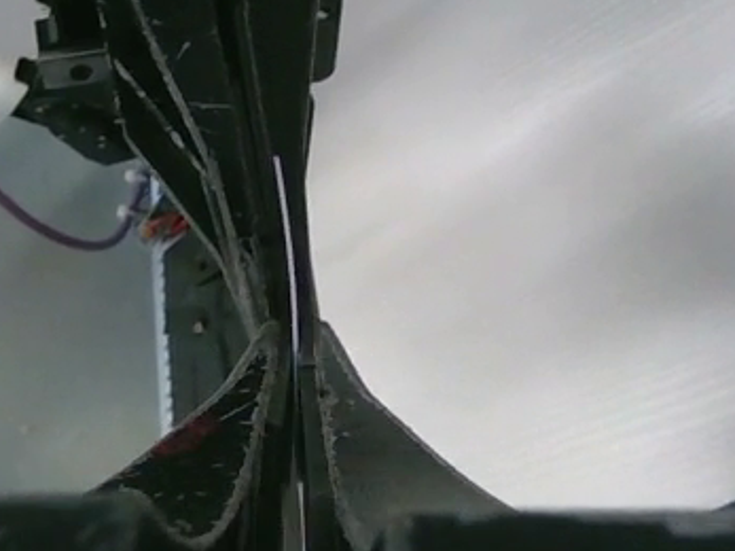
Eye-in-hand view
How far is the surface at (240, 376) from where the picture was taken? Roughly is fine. Its depth is about 11 centimeters.
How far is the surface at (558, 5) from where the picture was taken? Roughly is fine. Its depth is about 40 centimeters.
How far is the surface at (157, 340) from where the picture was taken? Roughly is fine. Its depth is about 55 centimeters.
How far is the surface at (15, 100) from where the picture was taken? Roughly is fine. Its depth is about 44 centimeters.
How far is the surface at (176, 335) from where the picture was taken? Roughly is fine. Its depth is about 53 centimeters.
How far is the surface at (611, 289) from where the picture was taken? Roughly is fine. Its depth is about 34 centimeters.
